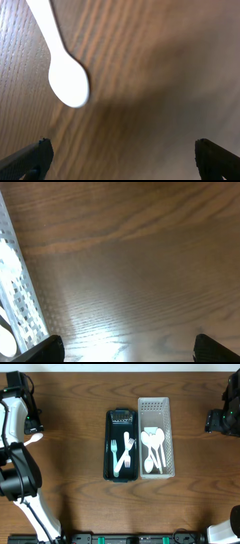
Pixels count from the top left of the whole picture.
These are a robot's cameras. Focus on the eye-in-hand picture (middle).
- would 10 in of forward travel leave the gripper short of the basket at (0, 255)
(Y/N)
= N.
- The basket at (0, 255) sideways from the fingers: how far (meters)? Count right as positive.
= -0.159
